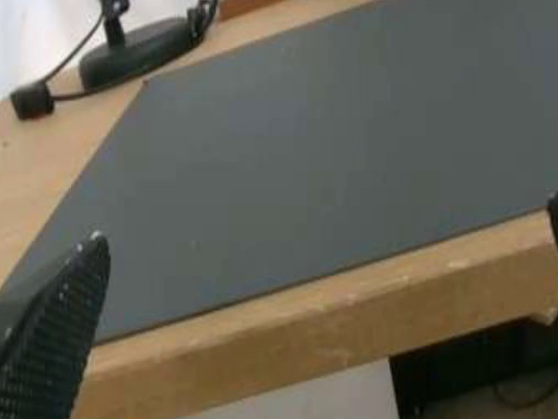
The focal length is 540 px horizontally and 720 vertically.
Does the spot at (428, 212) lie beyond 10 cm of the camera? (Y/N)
Y
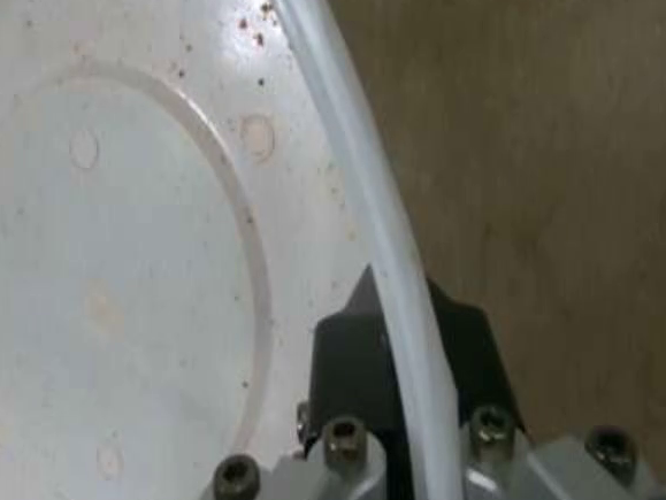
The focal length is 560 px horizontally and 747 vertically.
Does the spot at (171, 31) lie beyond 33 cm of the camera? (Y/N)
N
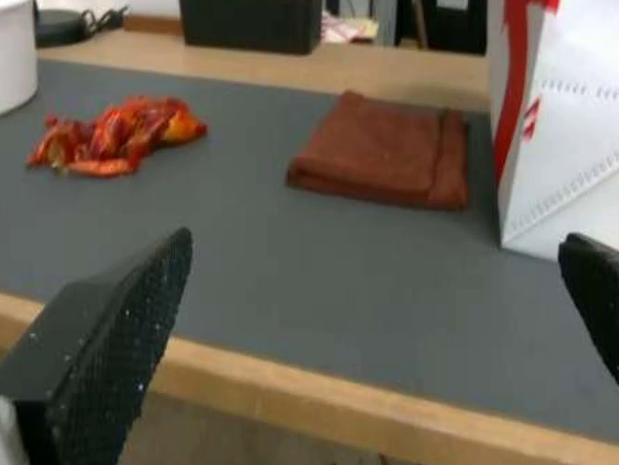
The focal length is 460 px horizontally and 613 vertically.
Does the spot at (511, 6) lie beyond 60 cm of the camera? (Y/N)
N
